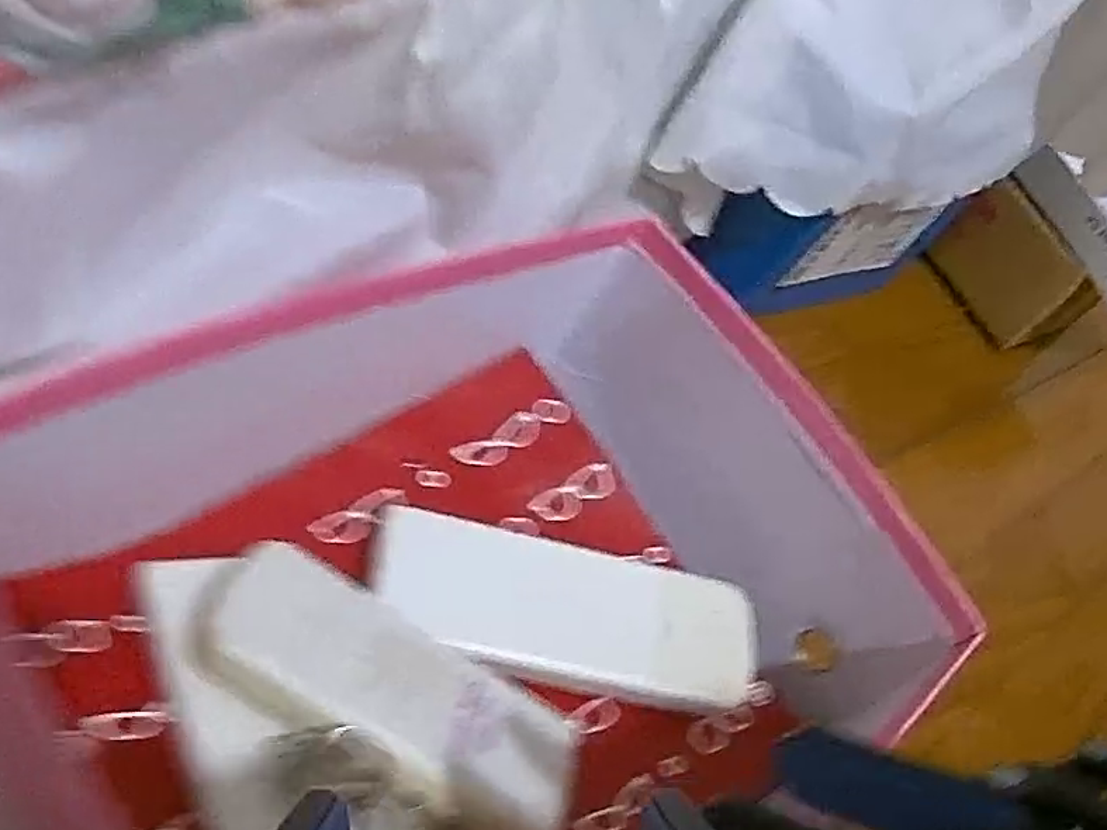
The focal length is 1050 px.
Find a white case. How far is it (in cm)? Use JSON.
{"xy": [552, 612], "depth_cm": 36.8}
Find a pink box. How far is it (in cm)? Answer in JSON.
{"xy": [83, 460], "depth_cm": 28.0}
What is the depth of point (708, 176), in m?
0.478
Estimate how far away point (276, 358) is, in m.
0.306
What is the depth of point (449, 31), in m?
0.338
